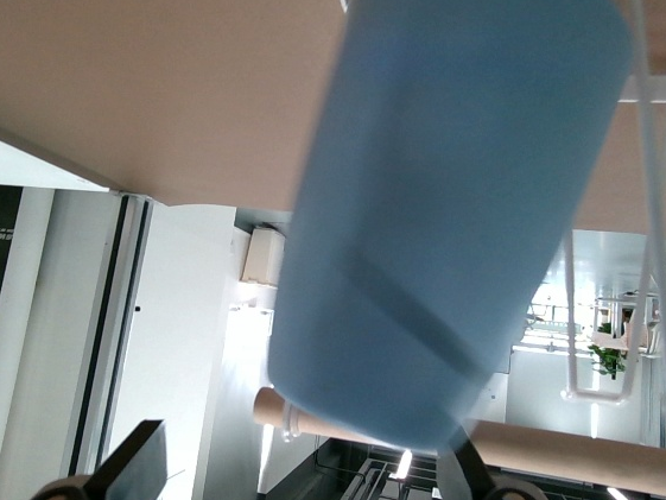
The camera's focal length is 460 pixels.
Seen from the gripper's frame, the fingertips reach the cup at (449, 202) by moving 0.034 m right, 0.079 m up and 0.063 m back.
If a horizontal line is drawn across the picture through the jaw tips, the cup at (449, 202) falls above it.
